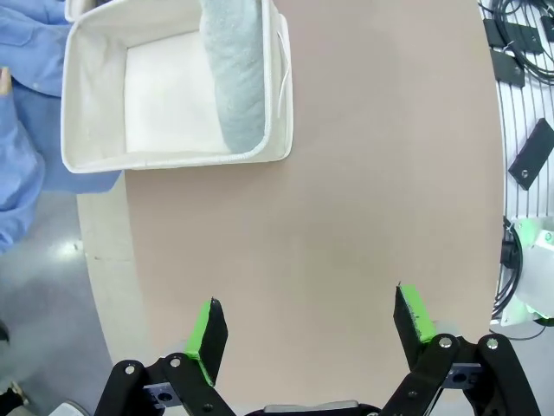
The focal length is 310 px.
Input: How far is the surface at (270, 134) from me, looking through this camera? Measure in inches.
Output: 11.5 in.
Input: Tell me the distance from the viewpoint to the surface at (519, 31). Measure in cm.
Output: 42.8 cm.
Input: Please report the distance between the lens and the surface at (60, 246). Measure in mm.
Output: 1647 mm.
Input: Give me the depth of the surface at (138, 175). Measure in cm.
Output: 47.6 cm.
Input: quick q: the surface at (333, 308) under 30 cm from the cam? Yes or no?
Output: No.
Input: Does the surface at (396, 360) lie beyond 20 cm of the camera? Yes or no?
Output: Yes.
